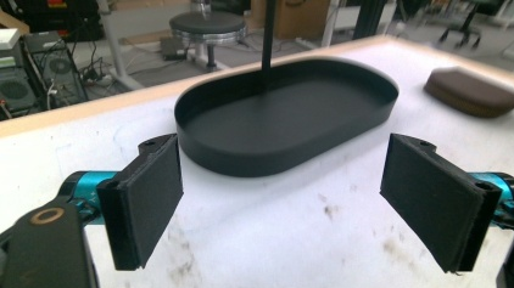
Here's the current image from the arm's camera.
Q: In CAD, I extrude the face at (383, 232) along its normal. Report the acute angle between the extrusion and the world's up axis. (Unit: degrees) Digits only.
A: 0
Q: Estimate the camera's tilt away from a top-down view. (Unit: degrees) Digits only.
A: 52
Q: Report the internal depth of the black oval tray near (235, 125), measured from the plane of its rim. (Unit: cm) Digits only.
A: 2.8
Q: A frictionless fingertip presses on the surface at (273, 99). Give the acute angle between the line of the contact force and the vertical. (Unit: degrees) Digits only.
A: 1
